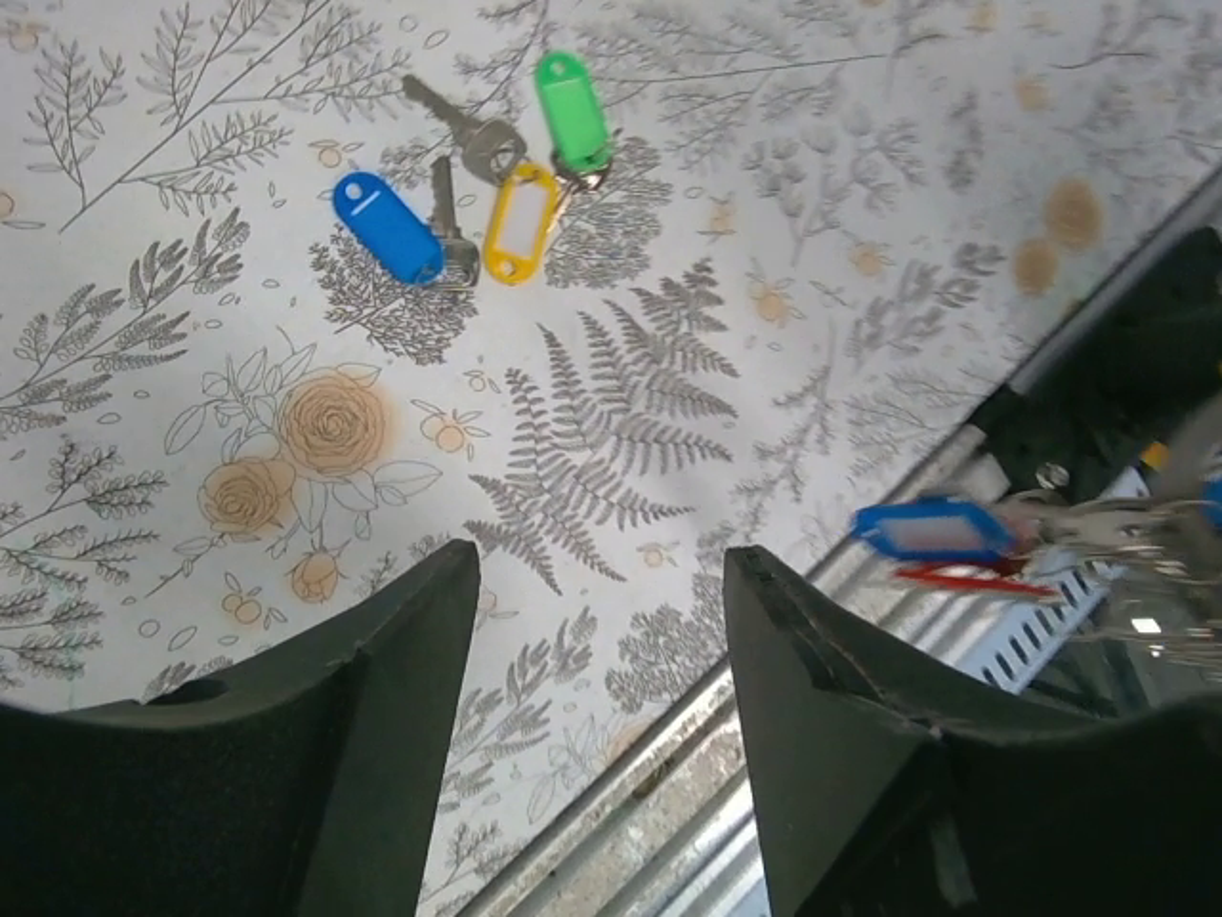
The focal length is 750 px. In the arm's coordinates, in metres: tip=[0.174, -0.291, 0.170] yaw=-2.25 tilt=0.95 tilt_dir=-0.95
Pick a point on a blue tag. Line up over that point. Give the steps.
Blue tag: pixel (401, 239)
Spot straight below the gripper: (466, 522)
Error right in the picture ~ -0.027 m
Error up in the picture ~ 0.108 m
Picture right, in the arm's axes = (cos(yaw), sin(yaw)) = (cos(-2.25), sin(-2.25)) = (-0.628, -0.778)
Picture up, in the arm's axes = (-sin(yaw), cos(yaw)) = (0.778, -0.628)
Move = error right * picture right + error up * picture up = -0.027 * (-0.628, -0.778) + 0.108 * (0.778, -0.628) = (0.101, -0.047) m
Goal = tip + move = (0.174, -0.291) + (0.101, -0.047) = (0.275, -0.338) m
Distance to move = sqrt(0.101**2 + (-0.047)**2) = 0.111 m
Lined up to begin with (within 0.02 m)? 0.111 >= 0.02, so no
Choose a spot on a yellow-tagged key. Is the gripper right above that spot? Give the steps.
Yellow-tagged key: pixel (527, 195)
Spot straight below the gripper: (466, 522)
Error right in the picture ~ 0.021 m
Error up in the picture ~ 0.131 m
Picture right, in the arm's axes = (cos(yaw), sin(yaw)) = (cos(-2.25), sin(-2.25)) = (-0.628, -0.778)
Picture up, in the arm's axes = (-sin(yaw), cos(yaw)) = (0.778, -0.628)
Move = error right * picture right + error up * picture up = 0.021 * (-0.628, -0.778) + 0.131 * (0.778, -0.628) = (0.089, -0.099) m
Goal = tip + move = (0.174, -0.291) + (0.089, -0.099) = (0.263, -0.390) m
Distance to move = sqrt(0.089**2 + (-0.099)**2) = 0.133 m
Lined up (within 0.02 m)? 0.133 >= 0.02, so no
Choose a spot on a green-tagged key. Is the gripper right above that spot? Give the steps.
Green-tagged key: pixel (562, 77)
Spot straight below the gripper: (466, 522)
Error right in the picture ~ 0.035 m
Error up in the picture ~ 0.183 m
Picture right, in the arm's axes = (cos(yaw), sin(yaw)) = (cos(-2.25), sin(-2.25)) = (-0.628, -0.778)
Picture up, in the arm's axes = (-sin(yaw), cos(yaw)) = (0.778, -0.628)
Move = error right * picture right + error up * picture up = 0.035 * (-0.628, -0.778) + 0.183 * (0.778, -0.628) = (0.120, -0.142) m
Goal = tip + move = (0.174, -0.291) + (0.120, -0.142) = (0.294, -0.433) m
Distance to move = sqrt(0.120**2 + (-0.142)**2) = 0.186 m
Lined up (within 0.02 m)? 0.186 >= 0.02, so no
